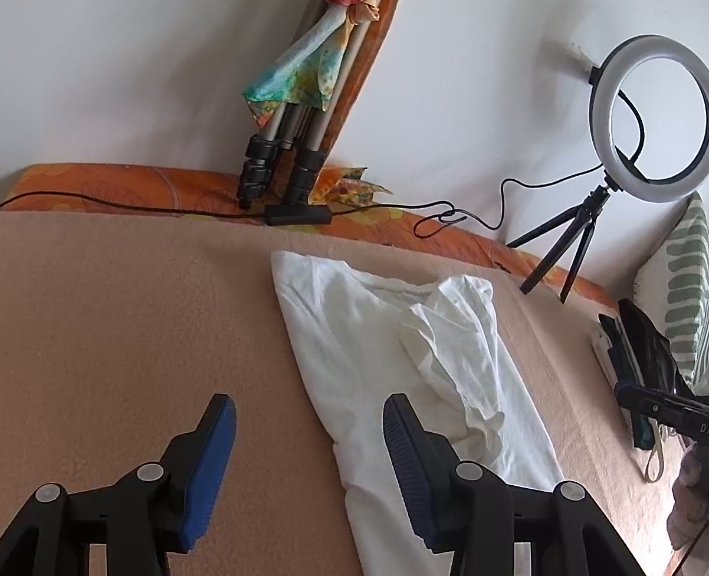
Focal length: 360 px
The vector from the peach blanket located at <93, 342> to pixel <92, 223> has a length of 4.7 in.
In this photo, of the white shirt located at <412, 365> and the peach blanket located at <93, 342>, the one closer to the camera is the peach blanket.
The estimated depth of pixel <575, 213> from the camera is 17.8 in.
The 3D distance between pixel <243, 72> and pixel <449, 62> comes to 8.2 in.
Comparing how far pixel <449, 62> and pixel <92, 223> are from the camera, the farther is pixel <449, 62>.
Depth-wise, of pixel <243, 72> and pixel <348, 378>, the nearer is pixel <348, 378>.
